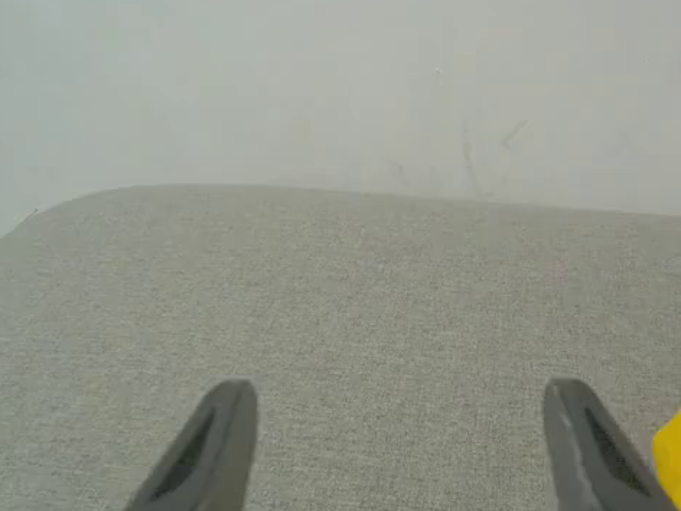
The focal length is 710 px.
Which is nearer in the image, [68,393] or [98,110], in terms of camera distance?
[68,393]

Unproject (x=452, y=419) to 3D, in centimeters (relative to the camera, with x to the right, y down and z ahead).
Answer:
(4.1, 6.1, 26.0)

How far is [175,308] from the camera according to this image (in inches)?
13.88

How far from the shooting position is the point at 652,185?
1.856 feet

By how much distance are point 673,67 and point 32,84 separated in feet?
1.805

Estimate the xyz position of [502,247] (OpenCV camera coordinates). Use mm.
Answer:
(87, -4, 378)

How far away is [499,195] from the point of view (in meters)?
0.611

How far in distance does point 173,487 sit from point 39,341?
0.935 ft

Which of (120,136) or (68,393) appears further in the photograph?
(120,136)

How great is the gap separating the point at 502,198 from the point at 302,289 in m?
0.309

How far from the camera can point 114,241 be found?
1.424ft

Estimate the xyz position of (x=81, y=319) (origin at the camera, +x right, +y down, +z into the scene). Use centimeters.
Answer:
(-12.4, 3.2, 35.8)

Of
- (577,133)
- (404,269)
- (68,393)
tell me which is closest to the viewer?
(68,393)

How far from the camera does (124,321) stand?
13.75 inches

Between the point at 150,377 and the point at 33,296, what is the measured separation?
0.115m

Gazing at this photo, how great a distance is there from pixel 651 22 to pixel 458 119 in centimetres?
16.4

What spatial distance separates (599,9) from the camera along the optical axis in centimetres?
51.0

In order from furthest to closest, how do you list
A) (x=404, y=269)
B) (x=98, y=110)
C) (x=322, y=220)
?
(x=98, y=110) > (x=322, y=220) > (x=404, y=269)

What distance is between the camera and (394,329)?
31.5 cm

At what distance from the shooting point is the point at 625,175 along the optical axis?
22.42 inches

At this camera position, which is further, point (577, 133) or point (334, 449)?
point (577, 133)

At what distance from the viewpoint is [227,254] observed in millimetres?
399

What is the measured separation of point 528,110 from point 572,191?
0.080 m
